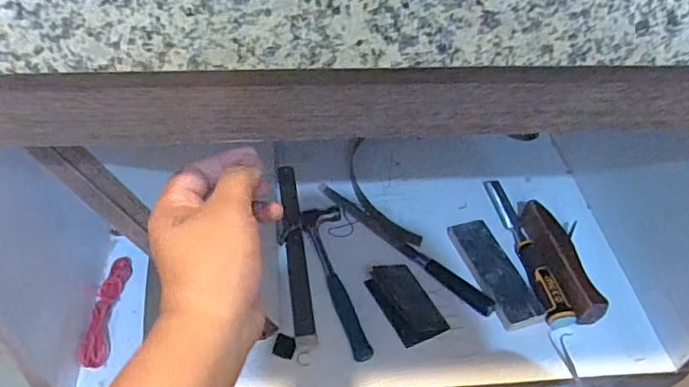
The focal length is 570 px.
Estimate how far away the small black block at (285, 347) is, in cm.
72.8
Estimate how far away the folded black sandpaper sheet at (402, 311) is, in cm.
79.0
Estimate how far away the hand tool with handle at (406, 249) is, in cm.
85.7
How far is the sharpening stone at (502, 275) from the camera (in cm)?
82.1
